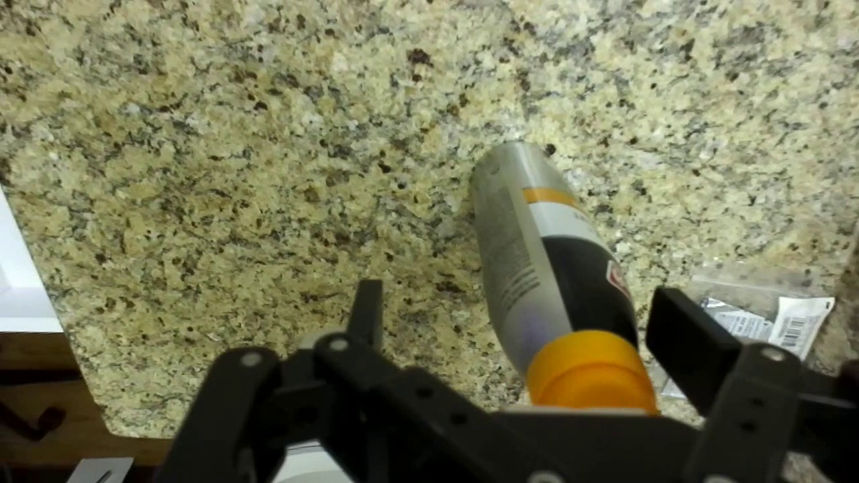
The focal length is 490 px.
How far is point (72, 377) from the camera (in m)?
1.473
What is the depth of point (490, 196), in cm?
24.2
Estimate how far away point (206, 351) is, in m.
0.372
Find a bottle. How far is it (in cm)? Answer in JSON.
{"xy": [559, 300], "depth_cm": 15.9}
